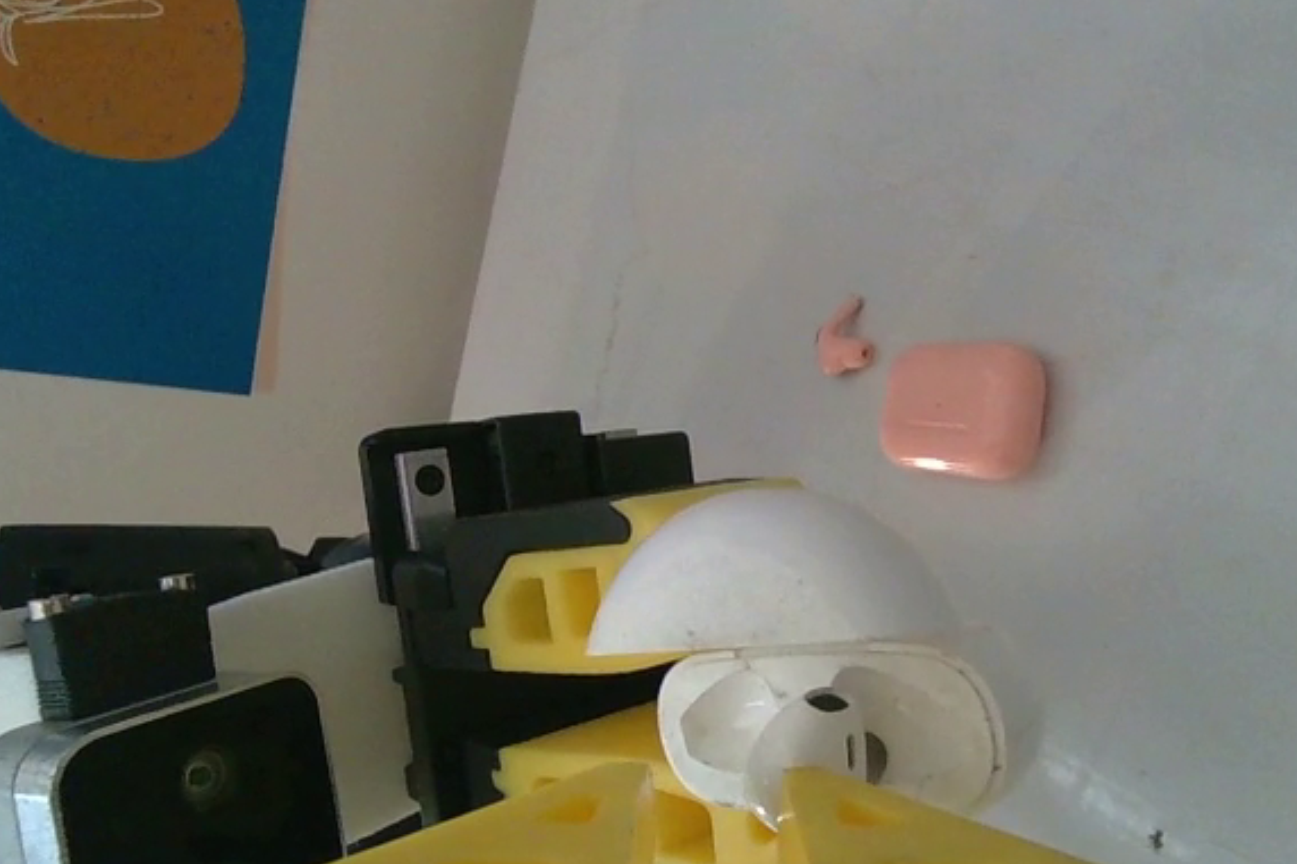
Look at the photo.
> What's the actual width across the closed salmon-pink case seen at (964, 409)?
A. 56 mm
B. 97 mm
A
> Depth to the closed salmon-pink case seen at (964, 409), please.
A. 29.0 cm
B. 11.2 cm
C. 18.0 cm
A
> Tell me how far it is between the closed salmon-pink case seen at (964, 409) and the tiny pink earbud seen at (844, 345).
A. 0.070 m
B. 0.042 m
A
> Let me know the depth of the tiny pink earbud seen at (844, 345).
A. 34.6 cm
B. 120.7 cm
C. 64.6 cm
A
